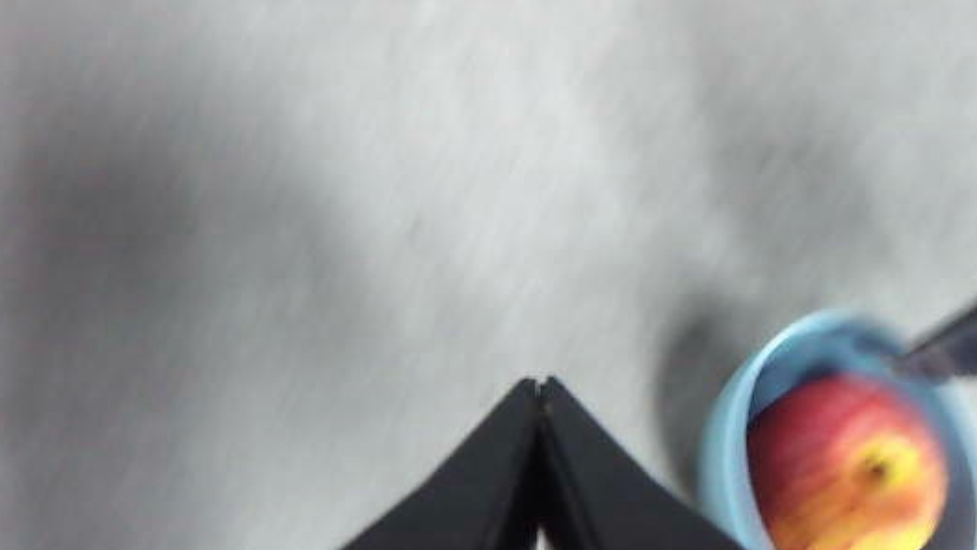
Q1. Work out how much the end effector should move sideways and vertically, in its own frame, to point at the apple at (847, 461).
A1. 11.6 centimeters to the right, then 12.1 centimeters down

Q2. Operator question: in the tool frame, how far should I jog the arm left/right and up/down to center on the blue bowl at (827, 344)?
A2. 11.9 centimeters to the right, then 9.4 centimeters down

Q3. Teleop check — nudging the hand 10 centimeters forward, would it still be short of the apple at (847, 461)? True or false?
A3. true

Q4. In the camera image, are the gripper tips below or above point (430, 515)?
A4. above

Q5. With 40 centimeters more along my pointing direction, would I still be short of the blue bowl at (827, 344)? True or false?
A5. false

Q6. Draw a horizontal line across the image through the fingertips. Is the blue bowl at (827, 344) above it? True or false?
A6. true

